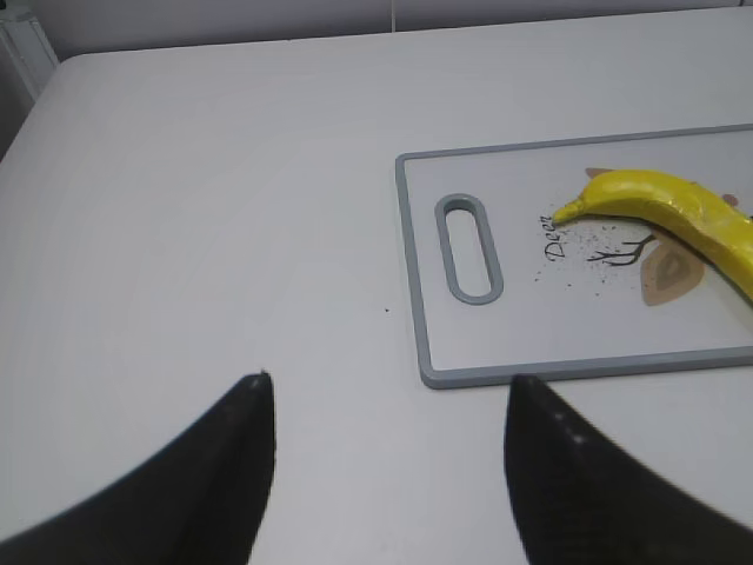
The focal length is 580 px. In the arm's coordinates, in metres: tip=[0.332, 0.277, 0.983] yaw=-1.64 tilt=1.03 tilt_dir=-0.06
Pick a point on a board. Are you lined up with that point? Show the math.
Board: at (602, 297)
Where the gripper would land if lowered vertically: below the picture
Offset right in the picture ≈ 0.151 m
Offset up in the picture ≈ 0.186 m
Picture right, in the arm's axes = (cos(yaw), sin(yaw)) = (cos(-1.64), sin(-1.64)) = (-0.069, -0.998)
Picture up, in the arm's axes = (-sin(yaw), cos(yaw)) = (0.998, -0.069)
Move = offset right × picture right + offset up × picture up = 0.151 × (-0.069, -0.998) + 0.186 × (0.998, -0.069) = (0.175, -0.164) m
Goal = tip + move = (0.332, 0.277) + (0.175, -0.164) = (0.507, 0.113) m
Length of the move = √(0.175² + (-0.164)²) = 0.240 m
Lined up (within 0.02 m)? 0.240 ≥ 0.02, so no
